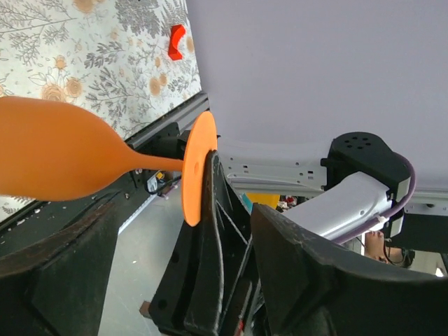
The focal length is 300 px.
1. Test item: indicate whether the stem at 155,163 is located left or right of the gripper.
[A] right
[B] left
B
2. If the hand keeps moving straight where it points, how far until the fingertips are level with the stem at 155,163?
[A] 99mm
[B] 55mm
B
